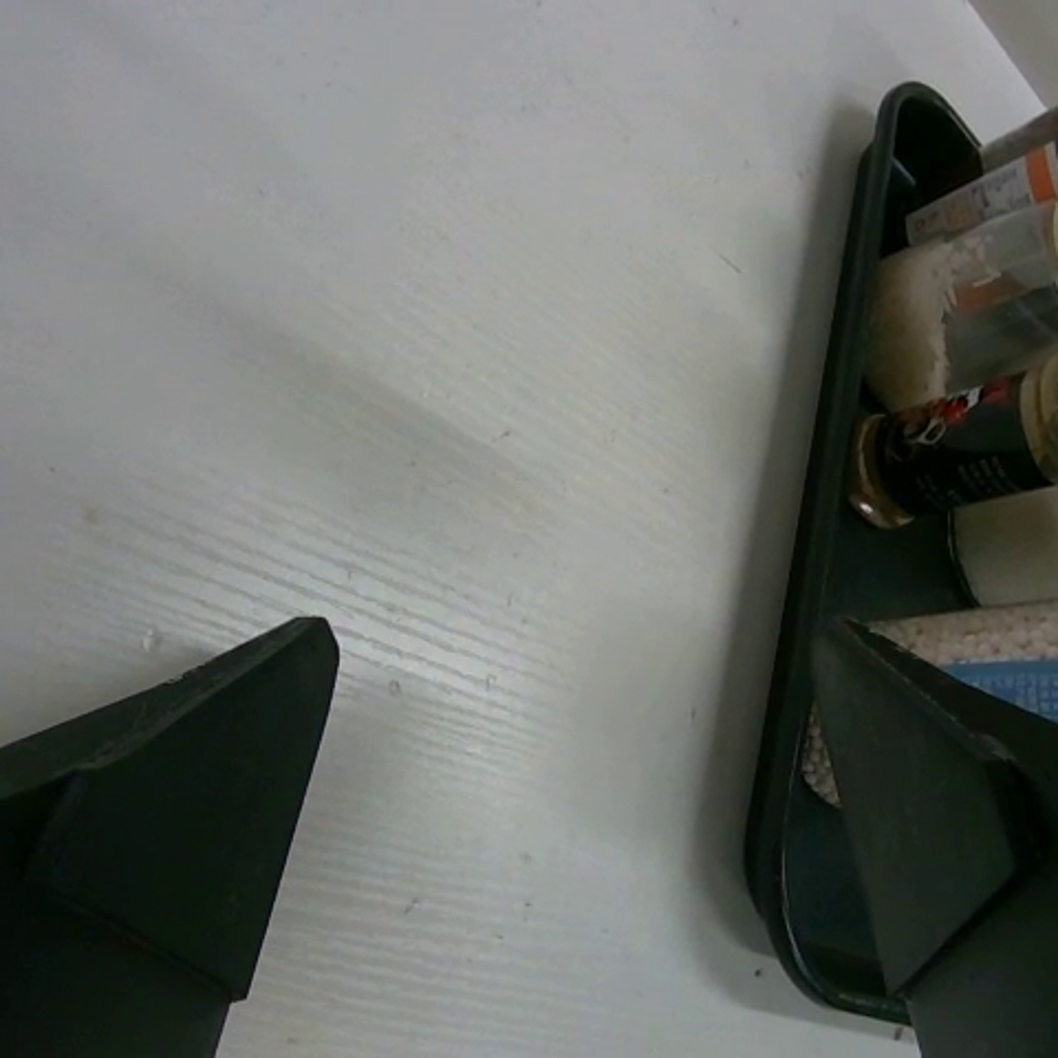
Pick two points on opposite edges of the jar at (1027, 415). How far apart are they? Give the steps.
Real span ≈ 3.5 cm
Endpoints: (1018, 372), (1044, 486)
Span in pixels = √((1044 − 1018)² + (486 − 372)²) = 117 px
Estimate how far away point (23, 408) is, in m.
0.152
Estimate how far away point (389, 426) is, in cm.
19.6
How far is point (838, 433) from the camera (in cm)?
26.8
